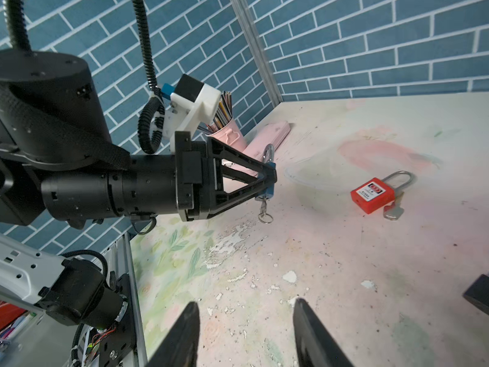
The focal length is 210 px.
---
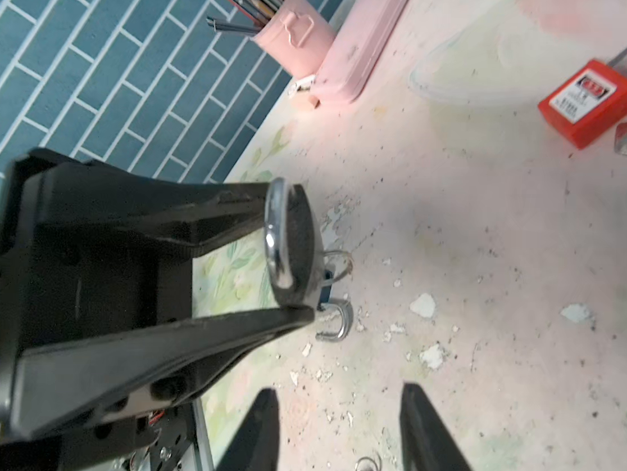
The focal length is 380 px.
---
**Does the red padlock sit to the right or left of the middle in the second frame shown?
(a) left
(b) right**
(b) right

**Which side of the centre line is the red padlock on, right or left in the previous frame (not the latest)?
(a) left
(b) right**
(b) right

